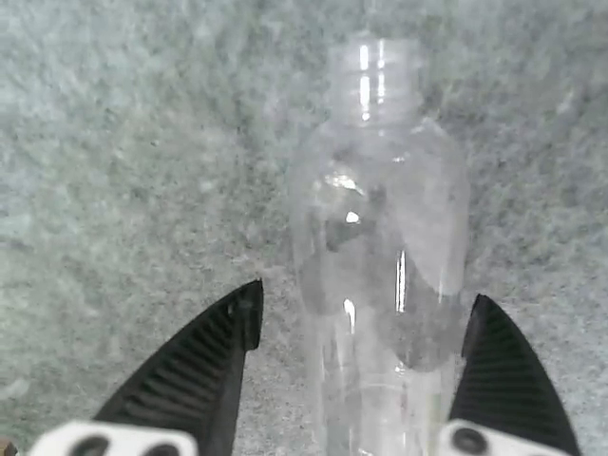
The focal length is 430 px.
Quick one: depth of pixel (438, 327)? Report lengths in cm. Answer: I'd estimate 13.2 centimetres.
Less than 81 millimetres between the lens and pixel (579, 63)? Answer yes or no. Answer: no
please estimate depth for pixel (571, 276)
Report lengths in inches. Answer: 5.3 inches from the camera.
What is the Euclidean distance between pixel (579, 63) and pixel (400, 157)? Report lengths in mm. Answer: It's about 51 millimetres.
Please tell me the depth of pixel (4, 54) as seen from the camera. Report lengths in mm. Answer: I'd estimate 115 millimetres.
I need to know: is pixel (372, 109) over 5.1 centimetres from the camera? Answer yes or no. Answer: yes
